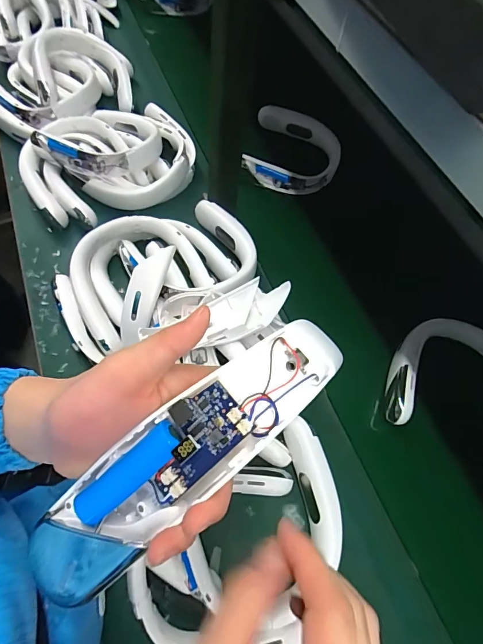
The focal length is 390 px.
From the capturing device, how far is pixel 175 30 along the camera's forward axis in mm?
1024

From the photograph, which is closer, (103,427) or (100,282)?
(103,427)

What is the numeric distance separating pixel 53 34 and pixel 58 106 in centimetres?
19.4

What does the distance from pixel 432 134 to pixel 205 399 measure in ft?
0.798

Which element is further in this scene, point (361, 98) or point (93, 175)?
point (361, 98)

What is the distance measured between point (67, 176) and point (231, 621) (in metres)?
0.736

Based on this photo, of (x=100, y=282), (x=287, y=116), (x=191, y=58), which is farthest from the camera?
(x=191, y=58)

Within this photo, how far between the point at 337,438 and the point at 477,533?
24.2 centimetres

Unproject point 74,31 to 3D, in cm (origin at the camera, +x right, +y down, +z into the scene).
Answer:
(-37.2, -64.4, 80.5)

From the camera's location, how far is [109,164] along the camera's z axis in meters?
0.653

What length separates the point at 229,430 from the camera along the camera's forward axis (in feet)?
0.677

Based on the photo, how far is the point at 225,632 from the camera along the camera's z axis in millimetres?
170

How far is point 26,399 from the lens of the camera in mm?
208

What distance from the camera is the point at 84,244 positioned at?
0.596 metres

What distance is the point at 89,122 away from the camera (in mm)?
703

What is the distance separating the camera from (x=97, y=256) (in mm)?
611

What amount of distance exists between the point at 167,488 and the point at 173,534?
21 millimetres

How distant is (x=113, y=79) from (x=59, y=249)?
1.430ft

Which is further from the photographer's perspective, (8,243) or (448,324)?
(8,243)

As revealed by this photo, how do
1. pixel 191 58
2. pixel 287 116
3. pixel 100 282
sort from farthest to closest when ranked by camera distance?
1. pixel 191 58
2. pixel 287 116
3. pixel 100 282

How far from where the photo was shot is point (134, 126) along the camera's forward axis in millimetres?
731

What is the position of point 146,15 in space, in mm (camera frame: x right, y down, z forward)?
(-270, -863, 1028)

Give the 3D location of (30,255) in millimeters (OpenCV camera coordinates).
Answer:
(-375, -121, 668)
